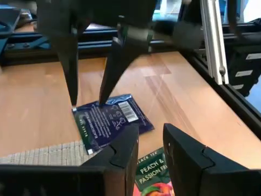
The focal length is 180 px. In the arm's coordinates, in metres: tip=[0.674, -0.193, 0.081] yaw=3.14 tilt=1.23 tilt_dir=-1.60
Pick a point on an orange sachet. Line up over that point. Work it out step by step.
Orange sachet: at (154, 174)
Spot straight below the gripper: (137, 180)
Error right in the image ≈ 0.016 m
Error up in the image ≈ 0.005 m
Image right, in the arm's axes = (cos(yaw), sin(yaw)) = (cos(3.14), sin(3.14)) = (-1.000, 0.002)
Image up, in the arm's axes = (-sin(yaw), cos(yaw)) = (-0.002, -1.000)
Move = error right × image right + error up × image up = 0.016 × (-1.000, 0.002) + 0.005 × (-0.002, -1.000) = (-0.016, -0.005) m
Goal = tip + move = (0.674, -0.193) + (-0.016, -0.005) = (0.658, -0.198) m
Distance to move = √((-0.016)² + (-0.005)²) = 0.017 m
Already lined up (within 0.02 m)? 0.017 < 0.02, so yes
